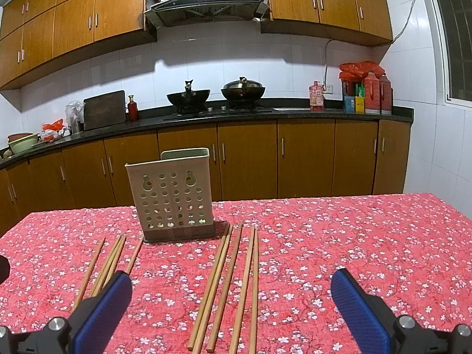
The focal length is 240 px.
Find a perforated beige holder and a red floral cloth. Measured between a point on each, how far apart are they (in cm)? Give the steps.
Perforated beige holder: pixel (171, 193), depth ≈ 37.0 cm
Red floral cloth: pixel (410, 250), depth ≈ 32.3 cm
Gap across the image ≈ 41.1 cm
Depth gap = 37.0 - 32.3 = 4.7 cm
Straight-line distance = √(gap across the image² + depth gap²) = √(41.1² + 4.7²) = 41.4 cm
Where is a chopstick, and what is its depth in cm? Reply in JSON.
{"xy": [199, 338], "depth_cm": 21.9}
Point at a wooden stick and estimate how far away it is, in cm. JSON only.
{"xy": [249, 250], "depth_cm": 36.4}
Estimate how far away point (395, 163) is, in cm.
158.8
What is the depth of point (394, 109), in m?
1.61
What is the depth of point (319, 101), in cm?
181.0
